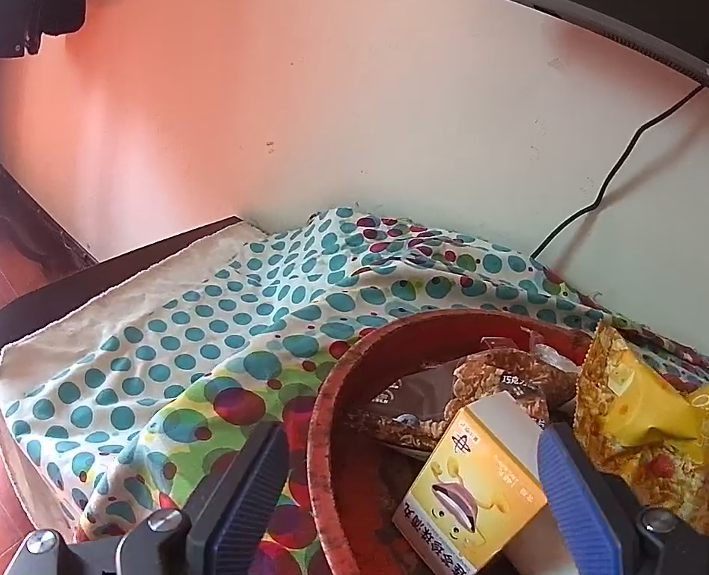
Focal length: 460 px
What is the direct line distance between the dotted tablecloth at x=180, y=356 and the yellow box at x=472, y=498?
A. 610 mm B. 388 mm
B
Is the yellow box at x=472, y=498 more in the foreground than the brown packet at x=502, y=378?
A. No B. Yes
B
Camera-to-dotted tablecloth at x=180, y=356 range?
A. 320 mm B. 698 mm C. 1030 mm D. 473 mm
D
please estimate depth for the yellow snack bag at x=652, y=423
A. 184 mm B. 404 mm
A
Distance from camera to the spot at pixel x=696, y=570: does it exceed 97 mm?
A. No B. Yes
A
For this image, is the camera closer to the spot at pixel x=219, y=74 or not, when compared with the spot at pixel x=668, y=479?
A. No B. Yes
A
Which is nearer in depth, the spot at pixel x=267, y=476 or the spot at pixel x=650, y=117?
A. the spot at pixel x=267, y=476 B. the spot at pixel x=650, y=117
A
